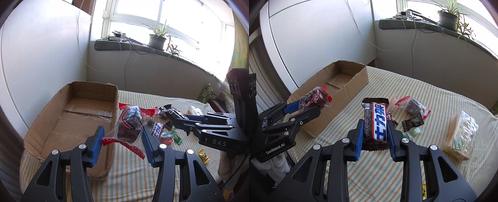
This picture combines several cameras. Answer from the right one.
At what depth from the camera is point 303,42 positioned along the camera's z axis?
0.254 meters

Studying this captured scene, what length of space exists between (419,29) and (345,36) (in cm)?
42.5

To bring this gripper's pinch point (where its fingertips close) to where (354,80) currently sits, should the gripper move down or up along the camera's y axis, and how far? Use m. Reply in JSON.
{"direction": "up", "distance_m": 0.083}

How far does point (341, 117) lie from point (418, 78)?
1.989ft

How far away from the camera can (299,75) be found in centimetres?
29.9

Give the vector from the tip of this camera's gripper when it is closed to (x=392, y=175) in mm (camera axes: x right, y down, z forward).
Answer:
(34, 110, 6)

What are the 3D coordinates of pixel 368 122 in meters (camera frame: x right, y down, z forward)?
(-0.007, 0.029, 0.110)

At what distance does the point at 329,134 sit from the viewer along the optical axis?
0.205 metres

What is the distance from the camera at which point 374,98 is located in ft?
0.463

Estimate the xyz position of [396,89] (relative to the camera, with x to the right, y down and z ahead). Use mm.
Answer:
(69, -28, 287)

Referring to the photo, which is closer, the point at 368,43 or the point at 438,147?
the point at 438,147

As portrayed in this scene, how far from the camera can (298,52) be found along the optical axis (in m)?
0.256

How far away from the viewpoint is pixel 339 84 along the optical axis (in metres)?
0.325

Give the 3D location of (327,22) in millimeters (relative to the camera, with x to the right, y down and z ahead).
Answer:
(-209, -340, 294)

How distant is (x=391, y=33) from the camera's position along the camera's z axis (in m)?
0.531

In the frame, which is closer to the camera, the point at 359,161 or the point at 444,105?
the point at 359,161

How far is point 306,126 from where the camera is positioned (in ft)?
0.541

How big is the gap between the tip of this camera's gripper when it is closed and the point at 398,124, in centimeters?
9.5

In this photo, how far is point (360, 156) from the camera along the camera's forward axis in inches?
6.66

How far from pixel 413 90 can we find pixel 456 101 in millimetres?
155

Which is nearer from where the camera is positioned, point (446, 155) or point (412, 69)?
point (446, 155)

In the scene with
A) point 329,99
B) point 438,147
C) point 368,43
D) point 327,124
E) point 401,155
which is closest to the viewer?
point 401,155

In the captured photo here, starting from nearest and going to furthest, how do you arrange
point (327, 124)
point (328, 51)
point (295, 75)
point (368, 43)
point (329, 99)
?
point (329, 99)
point (327, 124)
point (295, 75)
point (328, 51)
point (368, 43)

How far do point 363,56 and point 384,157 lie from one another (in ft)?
1.981

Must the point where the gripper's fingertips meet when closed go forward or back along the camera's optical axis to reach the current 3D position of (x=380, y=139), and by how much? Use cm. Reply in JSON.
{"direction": "back", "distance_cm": 3.3}

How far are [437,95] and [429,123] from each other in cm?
11.1

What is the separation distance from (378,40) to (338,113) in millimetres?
613
